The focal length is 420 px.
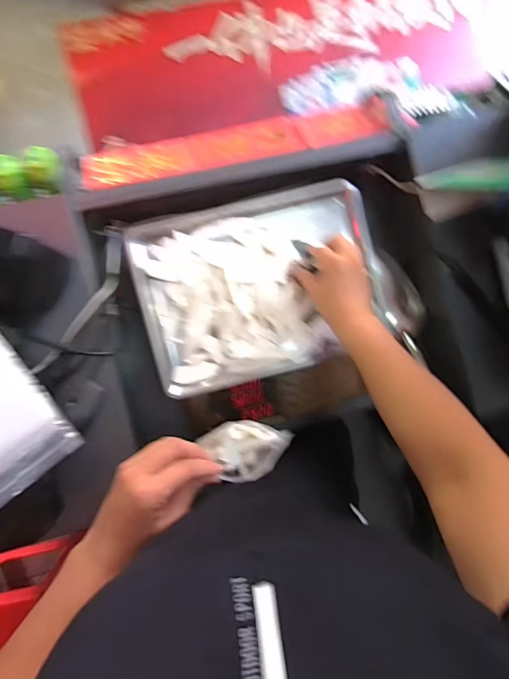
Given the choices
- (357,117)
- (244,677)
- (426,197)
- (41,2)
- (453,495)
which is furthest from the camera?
(41,2)

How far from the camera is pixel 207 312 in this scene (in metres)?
0.624

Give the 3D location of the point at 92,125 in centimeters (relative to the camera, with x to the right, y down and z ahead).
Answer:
(-57.9, -76.5, 150.1)

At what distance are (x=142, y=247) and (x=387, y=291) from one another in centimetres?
44.9

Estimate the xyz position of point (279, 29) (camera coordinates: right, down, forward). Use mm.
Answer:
(100, -1226, 1662)

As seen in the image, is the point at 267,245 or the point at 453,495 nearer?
the point at 453,495

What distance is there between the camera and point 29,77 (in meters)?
1.540

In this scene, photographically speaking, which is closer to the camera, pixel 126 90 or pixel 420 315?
pixel 420 315

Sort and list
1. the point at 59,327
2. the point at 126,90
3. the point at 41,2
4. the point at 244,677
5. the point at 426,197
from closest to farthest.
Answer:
the point at 244,677 → the point at 59,327 → the point at 426,197 → the point at 126,90 → the point at 41,2

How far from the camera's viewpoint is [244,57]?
1.634 m

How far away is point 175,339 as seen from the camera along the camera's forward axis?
62.7 centimetres

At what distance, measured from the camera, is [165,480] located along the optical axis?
0.385 m

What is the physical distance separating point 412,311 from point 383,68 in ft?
5.035

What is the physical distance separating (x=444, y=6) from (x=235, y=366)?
6.731 feet

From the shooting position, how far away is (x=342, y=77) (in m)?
1.753

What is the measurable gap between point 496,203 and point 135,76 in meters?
1.431

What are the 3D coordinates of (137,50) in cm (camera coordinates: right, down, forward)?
(-43.0, -106.0, 154.2)

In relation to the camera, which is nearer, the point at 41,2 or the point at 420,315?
the point at 420,315

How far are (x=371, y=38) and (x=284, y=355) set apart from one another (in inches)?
69.25

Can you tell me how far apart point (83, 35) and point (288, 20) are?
30.99 inches

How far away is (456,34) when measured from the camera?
186.5cm

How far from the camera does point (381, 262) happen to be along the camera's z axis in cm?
78.7

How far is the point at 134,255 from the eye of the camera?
0.615 metres
